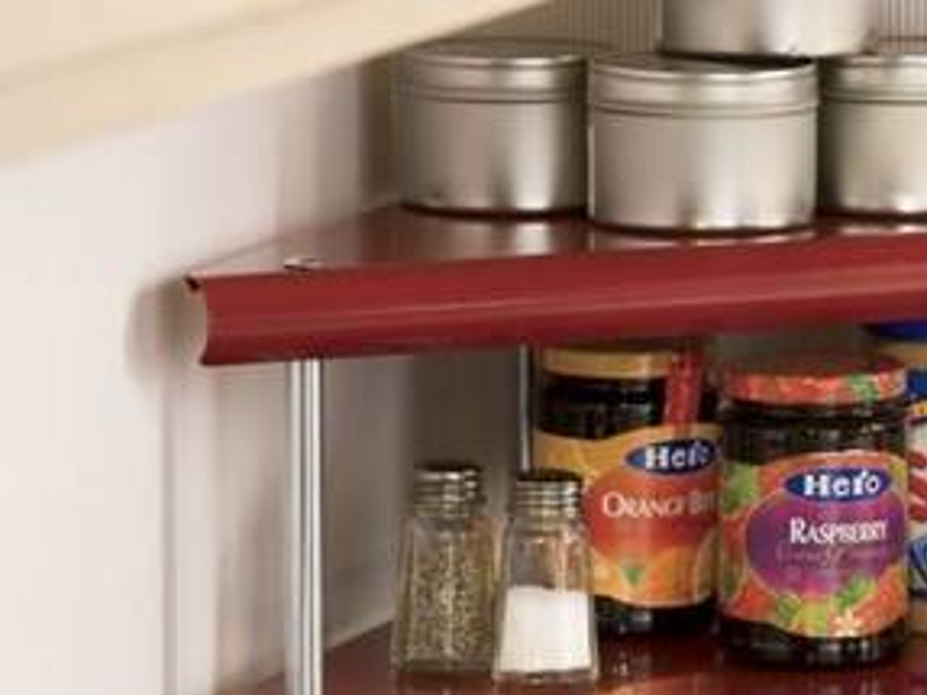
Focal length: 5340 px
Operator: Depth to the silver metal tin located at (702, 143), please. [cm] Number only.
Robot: 184.5
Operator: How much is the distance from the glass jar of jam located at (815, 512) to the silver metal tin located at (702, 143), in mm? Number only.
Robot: 135
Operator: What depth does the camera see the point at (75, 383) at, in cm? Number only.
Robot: 172.6
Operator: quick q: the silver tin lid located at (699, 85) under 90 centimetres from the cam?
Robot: nope
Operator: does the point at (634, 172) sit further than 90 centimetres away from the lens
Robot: yep
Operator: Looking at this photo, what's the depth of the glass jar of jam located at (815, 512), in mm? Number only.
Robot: 1871
